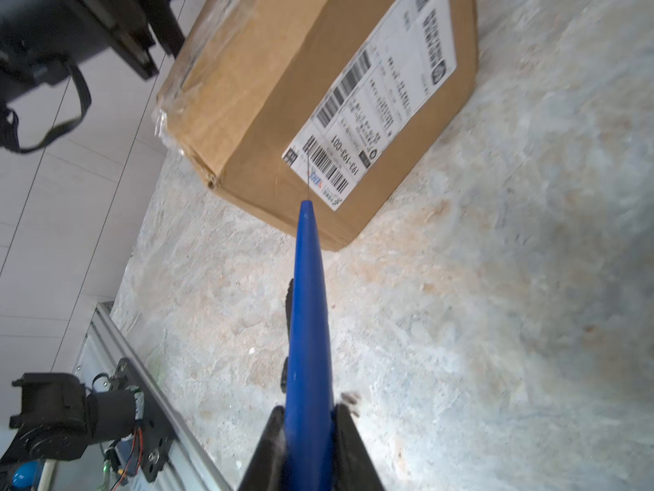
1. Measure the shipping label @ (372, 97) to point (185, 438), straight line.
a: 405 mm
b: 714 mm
a
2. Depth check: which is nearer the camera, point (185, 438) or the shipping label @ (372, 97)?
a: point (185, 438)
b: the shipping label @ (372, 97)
b
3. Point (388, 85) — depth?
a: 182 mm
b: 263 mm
a
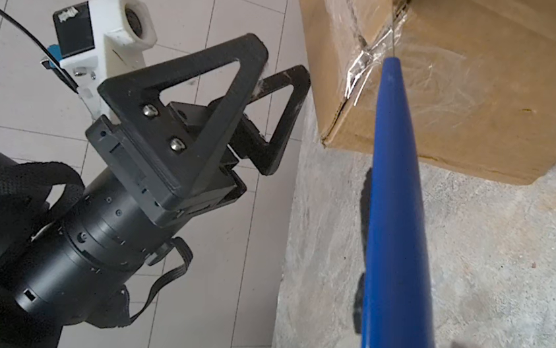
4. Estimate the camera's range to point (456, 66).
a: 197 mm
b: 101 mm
a
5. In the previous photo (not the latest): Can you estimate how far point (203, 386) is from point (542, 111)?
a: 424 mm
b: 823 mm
a
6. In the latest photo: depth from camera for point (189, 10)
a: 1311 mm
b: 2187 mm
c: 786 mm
c
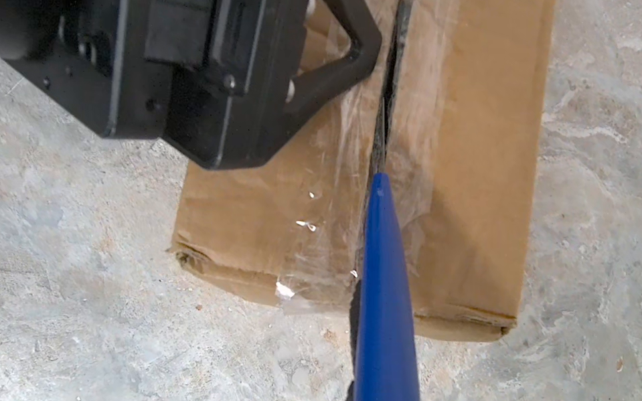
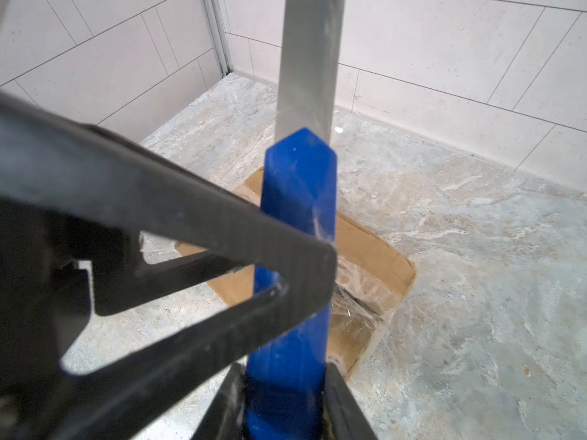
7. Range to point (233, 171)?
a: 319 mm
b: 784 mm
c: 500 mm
c
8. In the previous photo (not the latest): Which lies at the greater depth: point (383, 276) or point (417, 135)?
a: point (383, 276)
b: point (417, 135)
b
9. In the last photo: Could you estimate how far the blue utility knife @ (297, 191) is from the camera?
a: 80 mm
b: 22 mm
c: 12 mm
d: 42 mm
a
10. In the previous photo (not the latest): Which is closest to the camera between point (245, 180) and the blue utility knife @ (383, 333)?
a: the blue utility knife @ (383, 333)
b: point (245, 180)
a
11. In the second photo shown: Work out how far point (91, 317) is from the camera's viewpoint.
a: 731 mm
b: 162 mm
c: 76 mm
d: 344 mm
d
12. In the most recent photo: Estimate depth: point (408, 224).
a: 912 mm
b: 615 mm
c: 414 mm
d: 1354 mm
c
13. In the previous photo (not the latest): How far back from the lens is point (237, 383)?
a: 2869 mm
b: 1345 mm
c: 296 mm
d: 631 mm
c
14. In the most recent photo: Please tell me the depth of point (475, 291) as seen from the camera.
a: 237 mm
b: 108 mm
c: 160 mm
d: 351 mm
d
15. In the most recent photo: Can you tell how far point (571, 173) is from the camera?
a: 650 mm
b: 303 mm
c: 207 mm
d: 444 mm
d
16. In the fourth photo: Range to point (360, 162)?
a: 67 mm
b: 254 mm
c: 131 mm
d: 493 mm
d
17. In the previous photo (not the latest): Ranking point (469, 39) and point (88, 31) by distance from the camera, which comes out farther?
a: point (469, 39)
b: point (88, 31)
a
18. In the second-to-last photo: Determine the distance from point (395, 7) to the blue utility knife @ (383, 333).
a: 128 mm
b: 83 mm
a
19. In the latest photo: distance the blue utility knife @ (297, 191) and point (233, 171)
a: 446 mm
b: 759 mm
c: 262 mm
a
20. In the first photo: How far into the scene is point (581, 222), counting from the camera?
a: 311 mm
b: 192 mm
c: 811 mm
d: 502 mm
b
